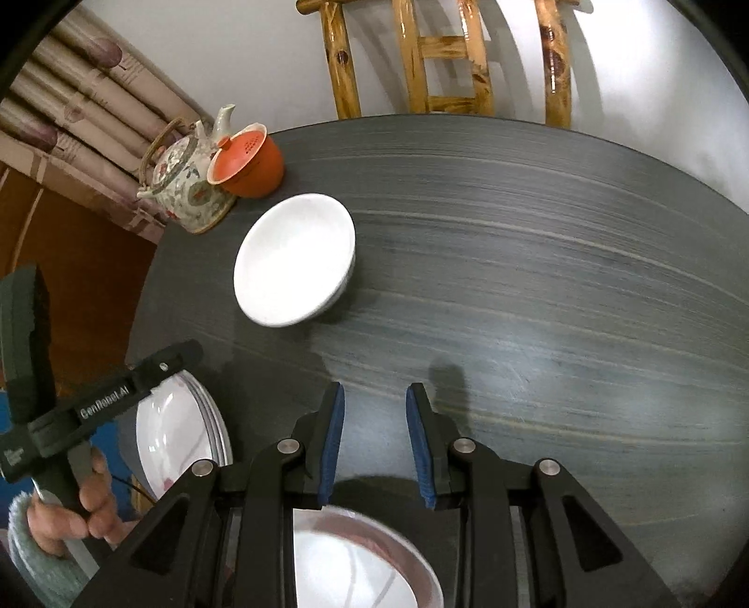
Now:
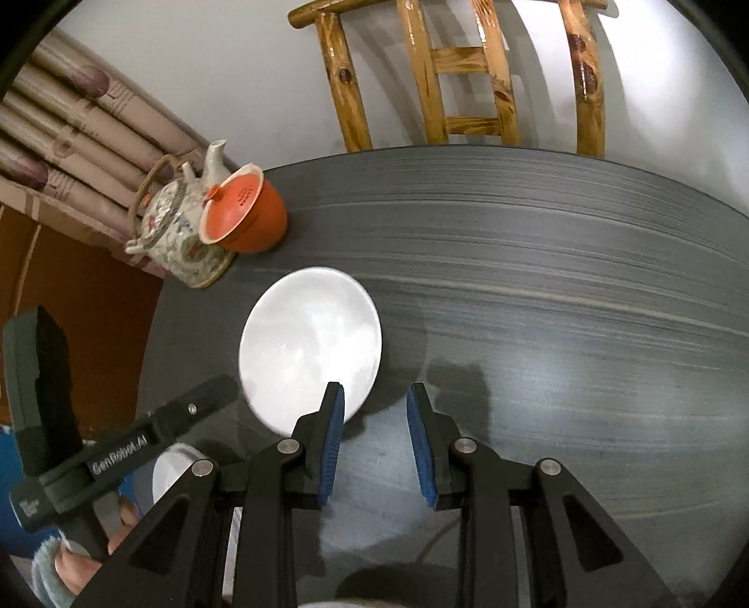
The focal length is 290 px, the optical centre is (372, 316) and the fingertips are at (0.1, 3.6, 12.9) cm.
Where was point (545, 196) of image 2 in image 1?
[515, 154]
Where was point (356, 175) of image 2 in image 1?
[346, 136]
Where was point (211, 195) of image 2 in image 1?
[220, 145]
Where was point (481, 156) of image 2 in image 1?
[459, 123]
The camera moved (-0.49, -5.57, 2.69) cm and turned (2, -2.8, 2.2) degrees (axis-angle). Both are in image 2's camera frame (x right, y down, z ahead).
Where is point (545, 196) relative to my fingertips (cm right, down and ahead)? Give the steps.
Match in image 1: (515, 154)
Lens distortion: too large to triangulate
Depth ≈ 19.7 cm
Right of the camera ≈ 14.6 cm
Down from the camera ≈ -10.1 cm
Offset = (right, down, depth) - fingertips = (14.6, -10.1, 19.7) - (0.1, 3.6, 12.9) = (14.5, -13.7, 6.8) cm
If I closed now, would that point be between the fingertips? no
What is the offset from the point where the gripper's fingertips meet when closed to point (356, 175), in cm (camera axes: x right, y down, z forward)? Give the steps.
Match in image 1: (346, 136)
Lens distortion: too large to triangulate
Depth ≈ 27.6 cm
Right of the camera ≈ -1.7 cm
Down from the camera ≈ -14.8 cm
Offset = (right, down, depth) - fingertips = (-1.7, -14.8, 27.6) - (0.1, 3.6, 12.9) = (-1.8, -18.4, 14.7) cm
If I closed now, would that point be between the fingertips? no
